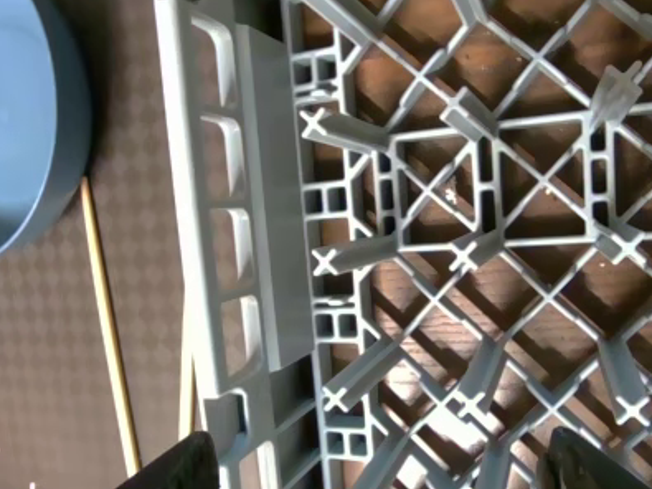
(1) Looking down the gripper's axis, how far ahead of the tips is the rack @ (542, 233) (centimeters)? Format: JSON
Solution: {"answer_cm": 16.9}
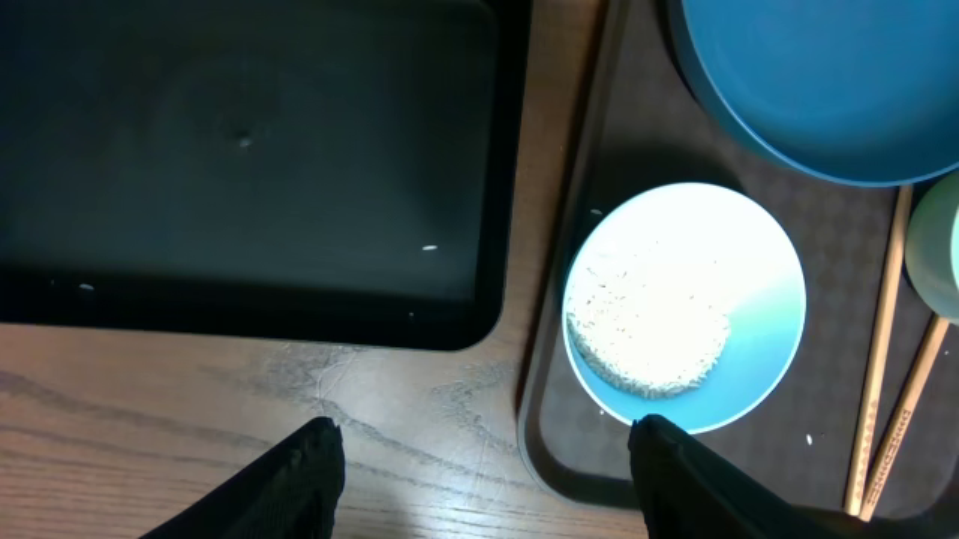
(2) Looking down the gripper's axis, how far ahead of the tips is the black tray @ (256, 150) (centimeters)? Format: JSON
Solution: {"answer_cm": 17.6}
